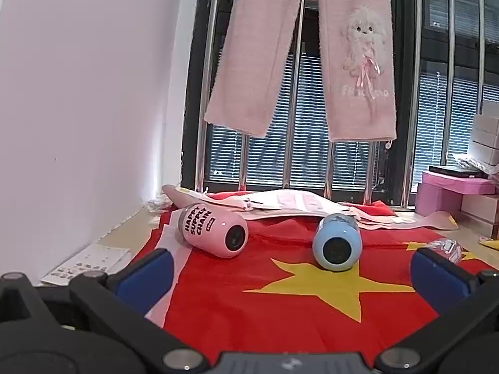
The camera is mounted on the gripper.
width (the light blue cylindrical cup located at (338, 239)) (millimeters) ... 80
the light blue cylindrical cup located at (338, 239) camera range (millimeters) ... 585
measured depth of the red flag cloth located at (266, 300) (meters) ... 0.461
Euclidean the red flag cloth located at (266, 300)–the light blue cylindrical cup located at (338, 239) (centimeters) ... 17.3
